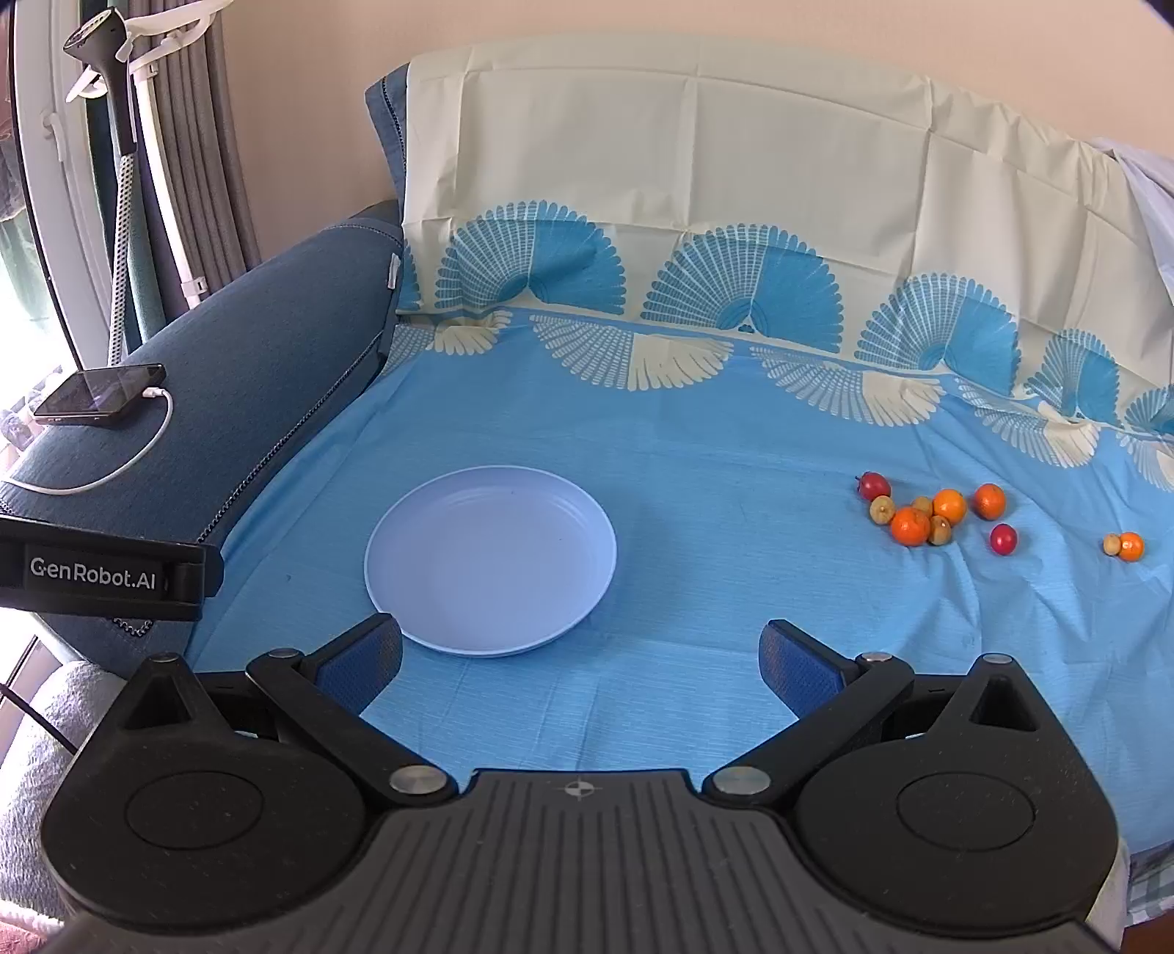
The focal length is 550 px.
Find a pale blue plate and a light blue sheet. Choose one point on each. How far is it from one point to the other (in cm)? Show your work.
Pale blue plate: at (490, 562), depth ≈ 43.6 cm
Light blue sheet: at (698, 456), depth ≈ 53.8 cm
Offset in the image plane ≈ 21.0 cm
Depth offset = 53.8 - 43.6 = 10.2 cm
Total distance = √(offset in the image plane² + depth offset²) = √(21.0² + 10.2²) = 23.3 cm
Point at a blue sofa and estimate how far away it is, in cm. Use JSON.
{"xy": [279, 368], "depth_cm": 49.6}
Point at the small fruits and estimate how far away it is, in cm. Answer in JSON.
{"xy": [932, 514], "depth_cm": 45.8}
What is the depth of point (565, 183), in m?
0.631
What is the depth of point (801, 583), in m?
0.420
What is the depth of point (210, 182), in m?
0.753
